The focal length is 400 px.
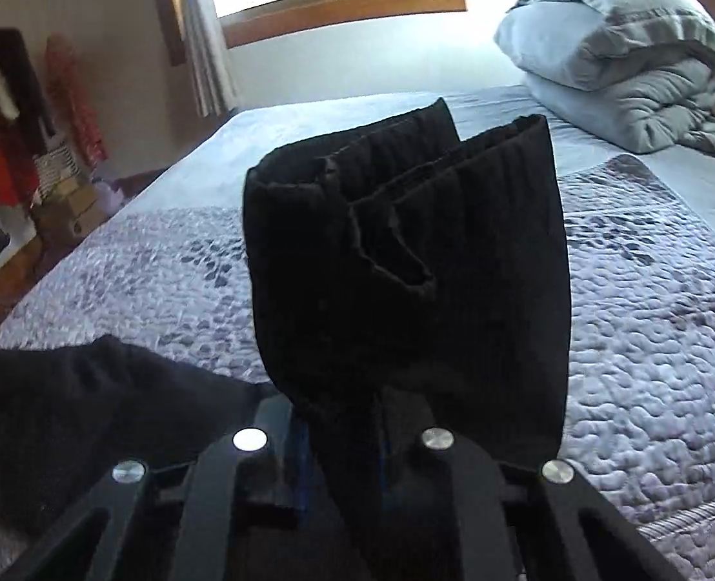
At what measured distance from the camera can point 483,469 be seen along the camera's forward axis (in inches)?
2.68

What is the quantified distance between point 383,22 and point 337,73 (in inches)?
14.14

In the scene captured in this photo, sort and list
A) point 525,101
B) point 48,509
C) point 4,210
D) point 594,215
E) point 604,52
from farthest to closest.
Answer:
point 4,210, point 525,101, point 604,52, point 594,215, point 48,509

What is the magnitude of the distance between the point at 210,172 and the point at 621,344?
1.081 meters

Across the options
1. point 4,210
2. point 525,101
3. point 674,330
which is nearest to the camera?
point 674,330

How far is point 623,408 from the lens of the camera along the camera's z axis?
287 mm

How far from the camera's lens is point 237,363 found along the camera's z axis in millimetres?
435

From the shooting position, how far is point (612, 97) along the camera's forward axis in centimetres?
71.3

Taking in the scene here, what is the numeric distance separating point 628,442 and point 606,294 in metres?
0.202

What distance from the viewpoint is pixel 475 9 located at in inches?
59.27

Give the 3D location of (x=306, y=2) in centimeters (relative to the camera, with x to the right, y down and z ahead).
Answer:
(-24.9, -148.4, 164.9)

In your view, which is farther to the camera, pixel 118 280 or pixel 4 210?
pixel 4 210

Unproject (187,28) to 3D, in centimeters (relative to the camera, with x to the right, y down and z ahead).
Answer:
(-85.4, -131.8, 155.6)

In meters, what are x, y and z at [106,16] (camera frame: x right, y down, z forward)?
(-1.472, -1.602, 1.571)

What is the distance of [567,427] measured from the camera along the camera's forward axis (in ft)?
0.954

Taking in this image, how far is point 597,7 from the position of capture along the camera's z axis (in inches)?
26.00

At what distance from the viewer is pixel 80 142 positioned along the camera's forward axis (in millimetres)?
1872

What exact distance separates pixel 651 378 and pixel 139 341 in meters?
0.615

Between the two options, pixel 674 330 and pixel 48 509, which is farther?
pixel 674 330

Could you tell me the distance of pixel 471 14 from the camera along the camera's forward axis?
152.3cm

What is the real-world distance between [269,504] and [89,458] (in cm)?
34.0

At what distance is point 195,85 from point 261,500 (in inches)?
84.96

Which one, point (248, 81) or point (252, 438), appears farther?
point (248, 81)
